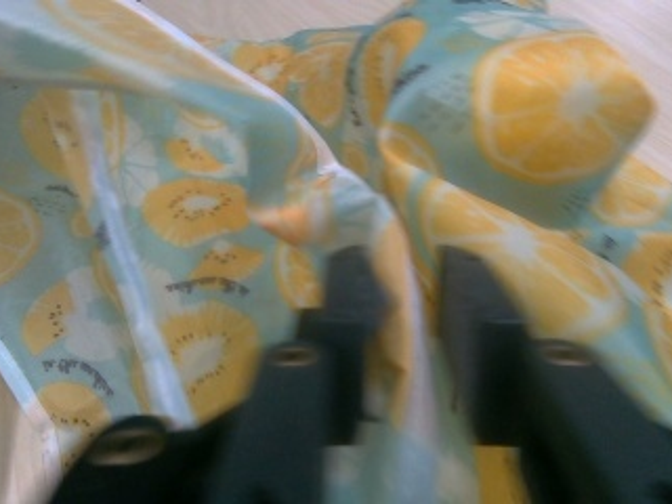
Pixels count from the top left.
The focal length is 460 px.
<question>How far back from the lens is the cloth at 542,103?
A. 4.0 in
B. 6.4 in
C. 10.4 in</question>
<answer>A. 4.0 in</answer>
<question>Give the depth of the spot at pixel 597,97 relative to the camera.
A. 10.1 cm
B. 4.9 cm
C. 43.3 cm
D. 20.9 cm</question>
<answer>A. 10.1 cm</answer>
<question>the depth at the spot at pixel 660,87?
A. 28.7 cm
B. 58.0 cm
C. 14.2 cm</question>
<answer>A. 28.7 cm</answer>
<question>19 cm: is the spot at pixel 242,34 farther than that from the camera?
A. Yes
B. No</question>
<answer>A. Yes</answer>
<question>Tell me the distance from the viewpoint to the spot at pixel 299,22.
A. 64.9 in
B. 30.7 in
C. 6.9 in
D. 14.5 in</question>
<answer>D. 14.5 in</answer>
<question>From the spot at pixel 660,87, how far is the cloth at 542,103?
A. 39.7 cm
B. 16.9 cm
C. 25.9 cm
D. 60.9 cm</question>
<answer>C. 25.9 cm</answer>
